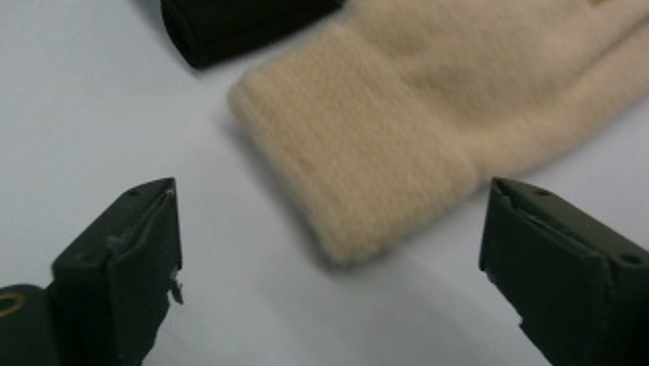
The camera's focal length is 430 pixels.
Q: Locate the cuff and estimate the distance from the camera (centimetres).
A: <370, 155>, 13 cm
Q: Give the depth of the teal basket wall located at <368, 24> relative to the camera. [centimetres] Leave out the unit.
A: Can't see any teal basket wall
